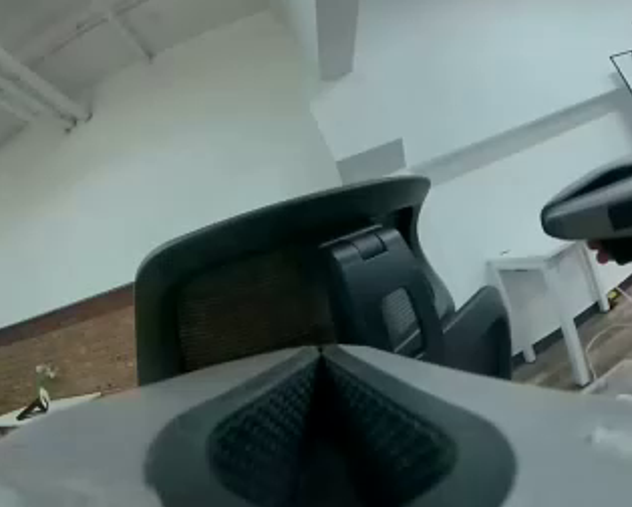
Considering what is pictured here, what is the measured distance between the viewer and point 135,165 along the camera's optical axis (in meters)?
1.84

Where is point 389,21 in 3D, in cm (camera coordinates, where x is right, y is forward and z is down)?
(53.4, 169.5, -160.1)

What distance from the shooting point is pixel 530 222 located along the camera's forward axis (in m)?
1.74

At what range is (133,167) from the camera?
1845mm

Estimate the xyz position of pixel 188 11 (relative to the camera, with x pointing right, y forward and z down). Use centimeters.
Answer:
(-92.0, 160.4, -167.3)

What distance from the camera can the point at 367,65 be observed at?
166.1 cm

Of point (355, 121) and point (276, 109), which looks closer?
point (355, 121)

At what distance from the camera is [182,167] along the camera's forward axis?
71.82 inches

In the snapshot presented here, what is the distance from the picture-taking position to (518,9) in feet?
5.50

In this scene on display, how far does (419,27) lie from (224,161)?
166.5 cm

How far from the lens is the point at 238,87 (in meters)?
1.81

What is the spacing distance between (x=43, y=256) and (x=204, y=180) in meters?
1.48

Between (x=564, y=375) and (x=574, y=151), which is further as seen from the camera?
(x=574, y=151)

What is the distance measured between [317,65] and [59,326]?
2.65 meters

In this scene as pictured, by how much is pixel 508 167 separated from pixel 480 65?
741 millimetres

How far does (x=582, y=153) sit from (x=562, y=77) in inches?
23.55

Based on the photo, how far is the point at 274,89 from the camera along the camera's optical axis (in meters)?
1.80

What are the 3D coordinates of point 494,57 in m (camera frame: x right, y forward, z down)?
(1.289, 1.675, -1.329)

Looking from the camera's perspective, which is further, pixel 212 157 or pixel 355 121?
pixel 212 157

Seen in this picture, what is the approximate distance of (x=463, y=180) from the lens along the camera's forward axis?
1754 millimetres

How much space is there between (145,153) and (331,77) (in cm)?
135.3
